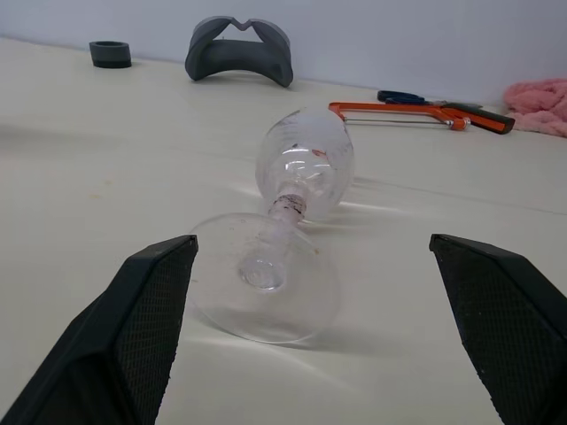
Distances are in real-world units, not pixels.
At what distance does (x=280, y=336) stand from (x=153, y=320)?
0.341 ft

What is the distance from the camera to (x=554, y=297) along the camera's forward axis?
65mm

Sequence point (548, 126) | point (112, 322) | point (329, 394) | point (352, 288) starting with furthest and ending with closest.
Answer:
point (548, 126), point (352, 288), point (329, 394), point (112, 322)

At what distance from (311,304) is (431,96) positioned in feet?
1.805

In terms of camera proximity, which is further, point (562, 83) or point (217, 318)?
point (562, 83)

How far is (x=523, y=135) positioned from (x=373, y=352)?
1.489ft

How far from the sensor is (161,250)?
0.273 ft

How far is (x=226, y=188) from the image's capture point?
27.4 cm

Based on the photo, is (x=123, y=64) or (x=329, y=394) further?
(x=123, y=64)

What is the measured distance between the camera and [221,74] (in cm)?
60.4

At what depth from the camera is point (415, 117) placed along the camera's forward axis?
49.2 cm

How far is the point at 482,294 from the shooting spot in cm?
7.9

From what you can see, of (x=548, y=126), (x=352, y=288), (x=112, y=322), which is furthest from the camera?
(x=548, y=126)

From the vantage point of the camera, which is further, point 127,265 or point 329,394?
point 329,394

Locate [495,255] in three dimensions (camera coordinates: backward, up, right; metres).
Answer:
(-0.076, -0.009, 0.048)

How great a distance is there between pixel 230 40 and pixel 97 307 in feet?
1.858

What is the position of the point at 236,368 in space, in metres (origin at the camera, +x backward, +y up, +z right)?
(-0.148, -0.066, -0.018)

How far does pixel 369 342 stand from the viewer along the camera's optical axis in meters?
0.164

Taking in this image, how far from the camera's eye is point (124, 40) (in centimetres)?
65.4

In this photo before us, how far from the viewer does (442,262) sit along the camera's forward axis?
0.098 metres

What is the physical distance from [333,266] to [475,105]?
51.6 cm

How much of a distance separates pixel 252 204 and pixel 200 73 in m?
0.378

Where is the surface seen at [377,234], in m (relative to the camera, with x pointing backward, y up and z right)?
(-0.238, -0.014, 0.068)
